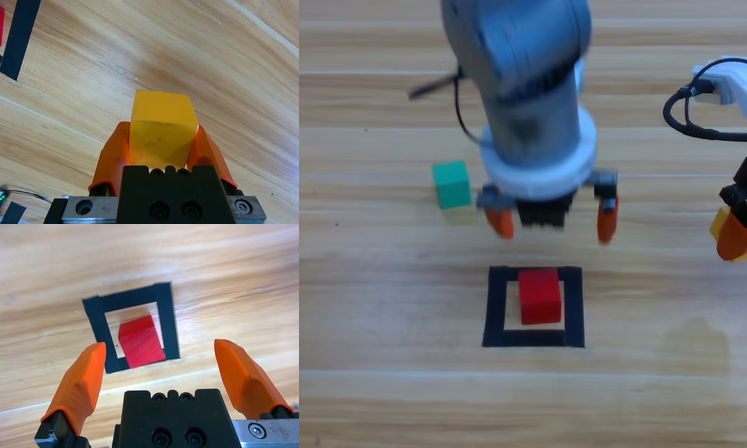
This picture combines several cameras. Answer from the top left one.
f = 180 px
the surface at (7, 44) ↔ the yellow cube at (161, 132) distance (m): 0.197
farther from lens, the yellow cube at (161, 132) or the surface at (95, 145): surface at (95, 145)
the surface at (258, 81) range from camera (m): 0.215
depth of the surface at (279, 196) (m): 0.295
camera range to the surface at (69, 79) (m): 0.211
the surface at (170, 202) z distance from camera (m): 0.067
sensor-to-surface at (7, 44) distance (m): 0.195
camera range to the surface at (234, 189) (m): 0.090
